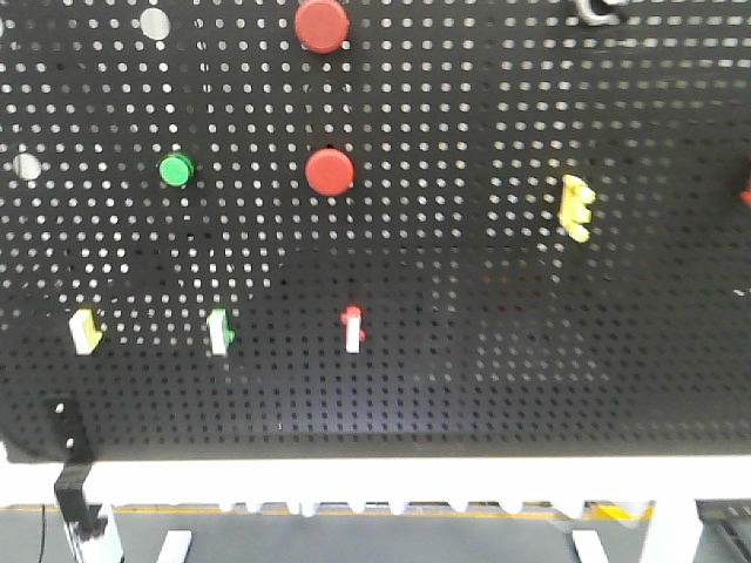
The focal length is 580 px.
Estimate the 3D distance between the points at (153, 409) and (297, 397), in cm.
15.5
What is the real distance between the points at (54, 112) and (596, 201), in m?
0.467
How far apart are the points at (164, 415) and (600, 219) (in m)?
0.479
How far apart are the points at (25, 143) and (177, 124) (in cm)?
12.9
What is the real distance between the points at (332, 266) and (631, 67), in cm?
30.1
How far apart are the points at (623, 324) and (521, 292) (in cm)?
11.1
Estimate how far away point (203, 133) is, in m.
0.480
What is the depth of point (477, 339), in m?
0.572
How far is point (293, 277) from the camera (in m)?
0.540
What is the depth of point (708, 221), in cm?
52.4
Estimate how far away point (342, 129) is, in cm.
48.0
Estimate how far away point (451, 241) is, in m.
0.525
